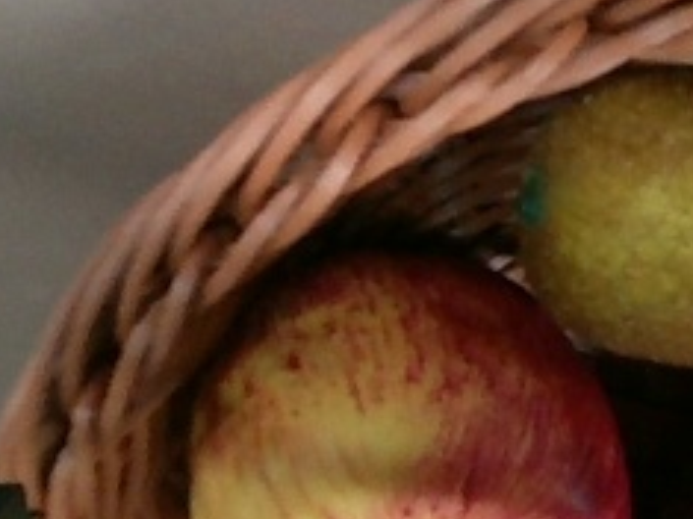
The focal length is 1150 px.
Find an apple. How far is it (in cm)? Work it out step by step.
Location: (408, 470)
Opposite edges: (193, 485), (626, 485)
Apparent span = 626 − 193 = 433 px
Physical span ≈ 6.3 cm
Depth = focal length × physical span / apparent span = 1150 × 6.3 / 433 = 16.7 cm
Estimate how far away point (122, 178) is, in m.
0.212
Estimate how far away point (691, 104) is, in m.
0.154
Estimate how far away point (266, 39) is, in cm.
20.3
